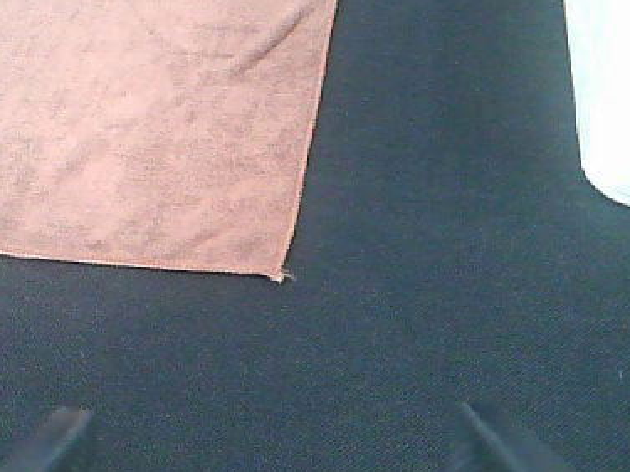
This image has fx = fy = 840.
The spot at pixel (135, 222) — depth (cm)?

Depth: 47.3 centimeters.

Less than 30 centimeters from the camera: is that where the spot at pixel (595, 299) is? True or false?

false

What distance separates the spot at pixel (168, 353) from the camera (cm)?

Looks like 41.7 centimeters.

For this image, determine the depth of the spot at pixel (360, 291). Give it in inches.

Maybe 17.5 inches.

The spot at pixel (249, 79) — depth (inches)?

That's 21.9 inches.

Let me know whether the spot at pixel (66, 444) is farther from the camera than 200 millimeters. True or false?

false

